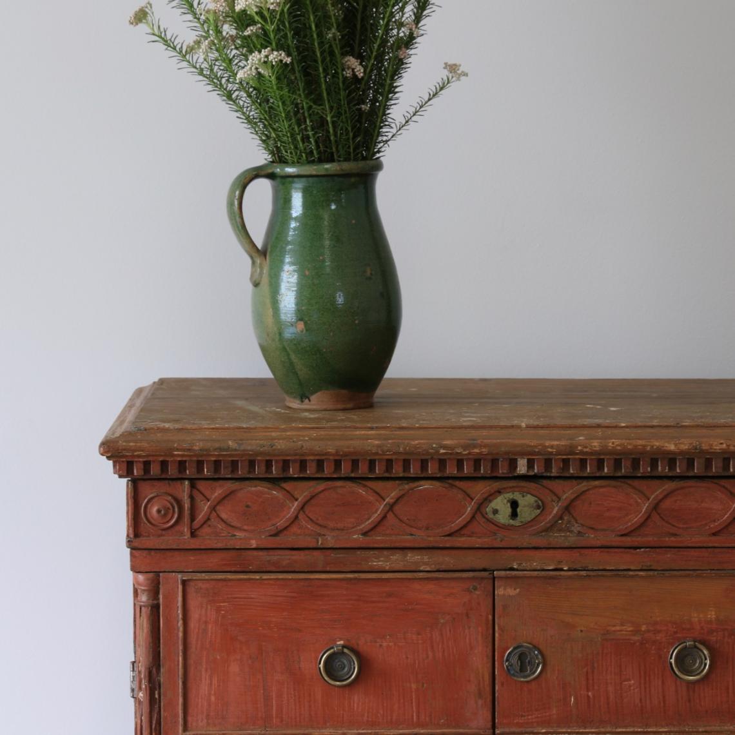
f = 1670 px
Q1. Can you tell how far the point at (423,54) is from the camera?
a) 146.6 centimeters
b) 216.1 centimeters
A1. b

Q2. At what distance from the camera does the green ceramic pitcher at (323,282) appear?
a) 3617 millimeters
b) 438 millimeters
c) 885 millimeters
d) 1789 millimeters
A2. d

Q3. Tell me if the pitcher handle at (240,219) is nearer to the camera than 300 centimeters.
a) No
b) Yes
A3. b

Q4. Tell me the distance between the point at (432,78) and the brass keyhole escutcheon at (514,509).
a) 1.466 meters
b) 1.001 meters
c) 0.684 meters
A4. c

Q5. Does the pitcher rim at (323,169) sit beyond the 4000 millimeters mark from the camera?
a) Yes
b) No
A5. b

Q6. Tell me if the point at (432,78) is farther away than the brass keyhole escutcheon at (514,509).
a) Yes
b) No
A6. a

